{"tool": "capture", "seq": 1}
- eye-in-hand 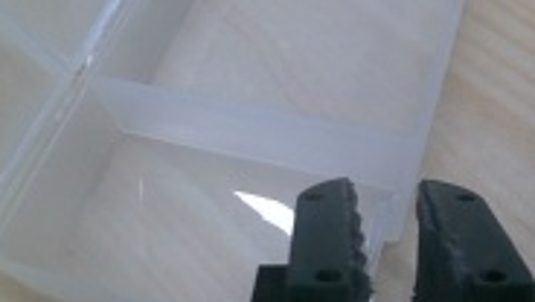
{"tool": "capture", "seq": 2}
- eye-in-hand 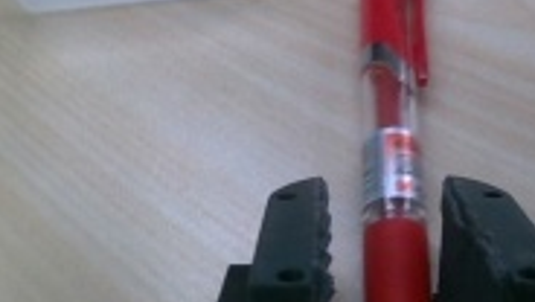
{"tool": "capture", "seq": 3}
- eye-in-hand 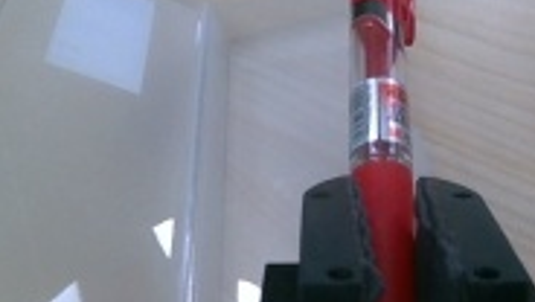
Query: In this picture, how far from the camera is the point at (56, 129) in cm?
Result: 19.8 cm
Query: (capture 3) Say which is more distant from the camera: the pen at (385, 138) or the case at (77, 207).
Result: The case
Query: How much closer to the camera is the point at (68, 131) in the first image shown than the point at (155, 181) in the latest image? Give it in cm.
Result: 6.3 cm
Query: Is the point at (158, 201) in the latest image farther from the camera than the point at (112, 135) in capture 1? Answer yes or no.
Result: Yes
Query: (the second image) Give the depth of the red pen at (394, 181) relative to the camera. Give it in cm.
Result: 9.9 cm
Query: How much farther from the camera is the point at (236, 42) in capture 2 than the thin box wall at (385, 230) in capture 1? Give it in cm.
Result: 4.4 cm
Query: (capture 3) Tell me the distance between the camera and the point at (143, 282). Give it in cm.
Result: 18.3 cm
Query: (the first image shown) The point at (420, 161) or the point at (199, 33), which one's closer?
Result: The point at (420, 161)
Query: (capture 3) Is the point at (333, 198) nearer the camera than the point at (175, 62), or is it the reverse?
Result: The point at (333, 198)
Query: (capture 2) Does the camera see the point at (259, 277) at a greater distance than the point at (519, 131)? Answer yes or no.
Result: No
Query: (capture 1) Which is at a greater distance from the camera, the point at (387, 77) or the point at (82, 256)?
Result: The point at (387, 77)
